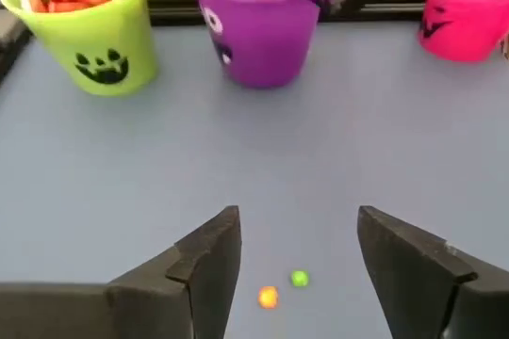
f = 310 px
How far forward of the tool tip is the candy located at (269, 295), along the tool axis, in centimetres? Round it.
approx. 11 centimetres
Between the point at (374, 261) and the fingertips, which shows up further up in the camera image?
the fingertips
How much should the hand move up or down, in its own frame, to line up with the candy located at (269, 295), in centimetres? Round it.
13 centimetres down
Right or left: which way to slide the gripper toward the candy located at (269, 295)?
left
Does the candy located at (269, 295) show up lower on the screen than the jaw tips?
yes
